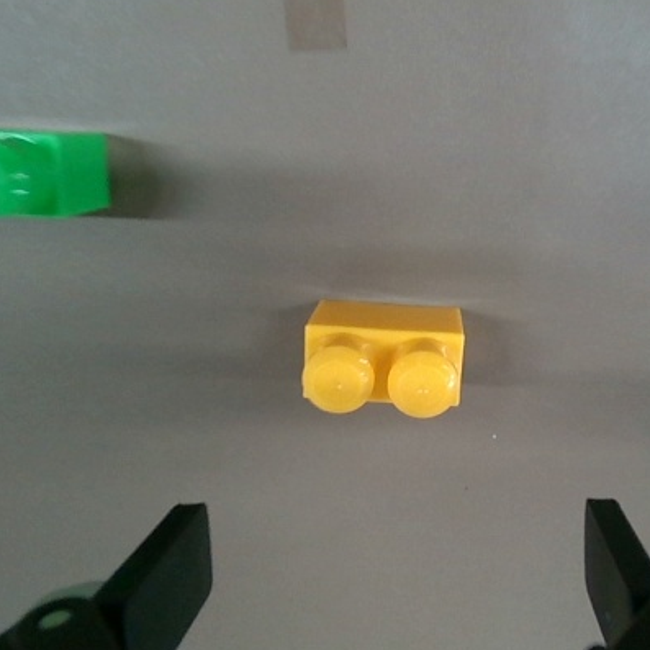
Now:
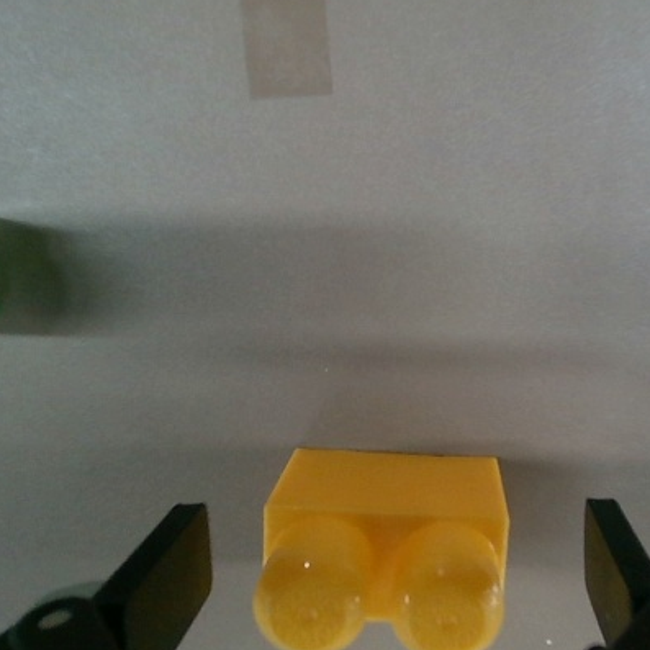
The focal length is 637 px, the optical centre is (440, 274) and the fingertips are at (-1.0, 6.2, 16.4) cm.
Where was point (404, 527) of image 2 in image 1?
[395, 343]
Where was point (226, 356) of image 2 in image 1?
[273, 234]
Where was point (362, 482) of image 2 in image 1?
[368, 317]
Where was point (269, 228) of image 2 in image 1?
[302, 145]
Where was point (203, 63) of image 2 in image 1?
[255, 24]
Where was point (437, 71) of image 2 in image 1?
[421, 34]
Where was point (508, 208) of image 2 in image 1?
[470, 133]
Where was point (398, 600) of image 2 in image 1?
[390, 381]
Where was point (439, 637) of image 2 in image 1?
[415, 402]
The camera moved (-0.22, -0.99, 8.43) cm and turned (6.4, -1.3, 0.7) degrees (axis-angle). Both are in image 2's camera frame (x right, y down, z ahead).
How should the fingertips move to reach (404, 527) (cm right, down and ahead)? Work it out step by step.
Match in image 1: (395, 343)
Lens distortion: small
Without the rotation = (395, 343) rotated by (-6.4, 1.3, -0.7) degrees = (410, 417)
Disparity in y = 417 - 527 = -110 px
Pixels from centre = 417 - 274 = 143 px
Depth = (focal length · move down - pixels from centre · move ahead) / disparity = (637 · (-0.99) - 143 · 8.43) / (-110) = (-630.63 - 1205.49) / (-110) = -1836.12 / (-110) = 16.7 cm
Right of the camera = (x - centre x) · depth / focal length = (404 - 440) · 16.7 / 637 = -0.9 cm
Down from the camera = (y - centre y) · depth / focal length = (527 - 274) · 16.7 / 637 = 6.6 cm
Offset = (right, down, depth) - fingertips = (-0.9, 6.6, 16.7) - (-1.0, 6.2, 16.4) = (0.1, 0.4, 0.3) cm
Between the fingers? yes
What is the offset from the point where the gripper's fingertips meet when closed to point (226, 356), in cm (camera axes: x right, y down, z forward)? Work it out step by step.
Match in image 1: (273, 234)
Lens distortion: small
Without the rotation = (273, 234) rotated by (-6.4, 1.3, -0.7) degrees = (288, 307)
Disparity in x = 288 - 226 = 62 px
Pixels from centre = 288 - 440 = -152 px
Depth = (focal length · move right - pixels from centre · move ahead) / disparity = (637 · (-0.22) - (-152) · 8.43) / 62 = (-140.14 - (-1281.36)) / 62 = 1141.22 / 62 = 18.4 cm
Right of the camera = (x - centre x) · depth / focal length = (226 - 440) · 18.4 / 637 = -6.2 cm
Down from the camera = (y - centre y) · depth / focal length = (356 - 274) · 18.4 / 637 = 2.4 cm
Offset = (right, down, depth) - fingertips = (-6.2, 2.4, 18.4) - (-1.0, 6.2, 16.4) = (-5.2, -3.8, 2.0) cm
Between the fingers? no
